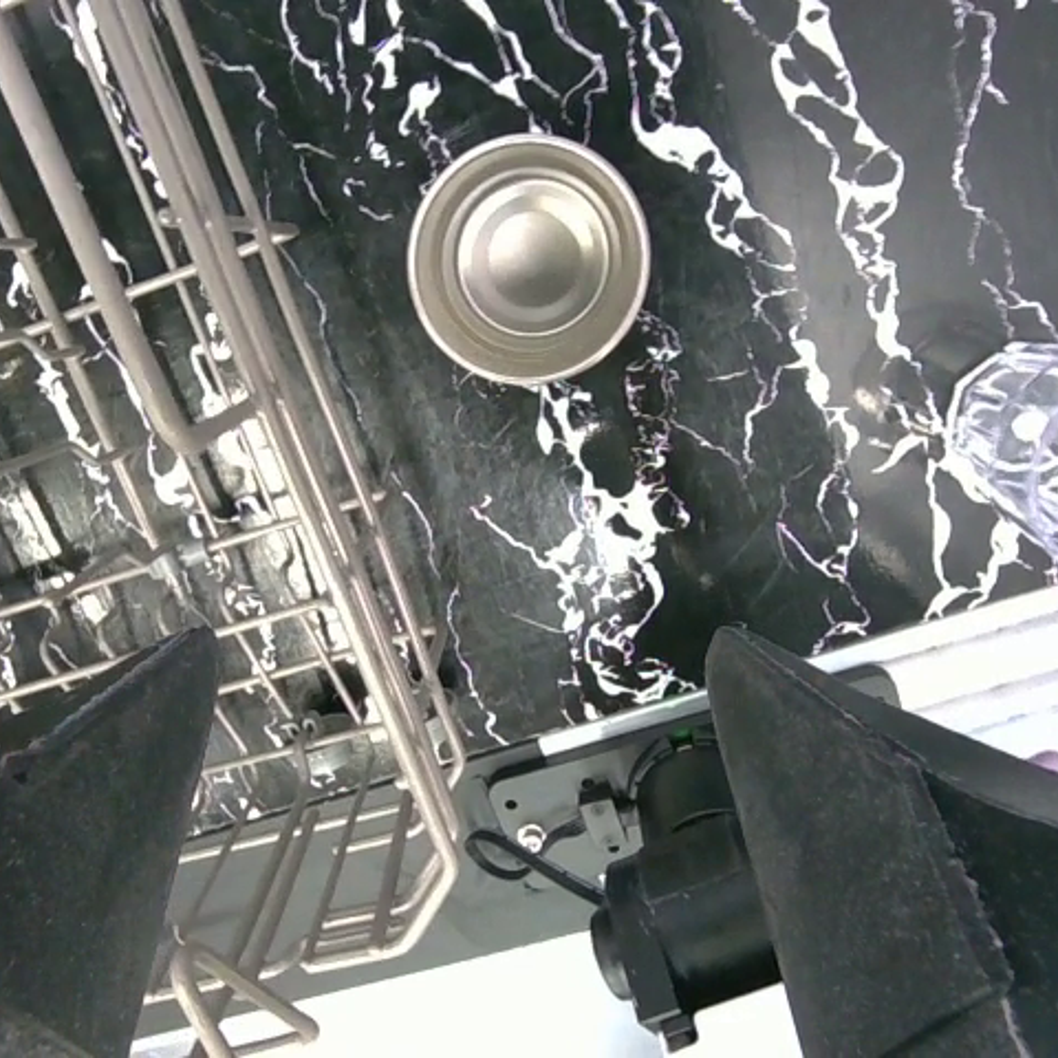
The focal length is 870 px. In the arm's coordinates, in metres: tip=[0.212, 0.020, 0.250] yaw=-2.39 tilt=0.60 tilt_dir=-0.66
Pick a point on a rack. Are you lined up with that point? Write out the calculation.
Rack: pixel (296, 583)
Where the gripper would land, going straight down: (523, 429)
Gap right in the image ≈ -0.108 m
Gap up in the image ≈ -0.074 m
Image right, in the arm's axes = (cos(yaw), sin(yaw)) = (cos(-2.39), sin(-2.39)) = (-0.731, -0.683)
Image up, in the arm's axes = (-sin(yaw), cos(yaw)) = (0.683, -0.731)
Move = gap right × image right + gap up × image up = -0.108 × (-0.731, -0.683) + (-0.074) × (0.683, -0.731) = (0.028, 0.128) m
Goal = tip + move = (0.212, 0.020) + (0.028, 0.128) = (0.240, 0.148) m
Distance to move = √(0.028² + 0.128²) = 0.131 m
Lined up (within 0.02 m)? 0.131 ≥ 0.02, so no
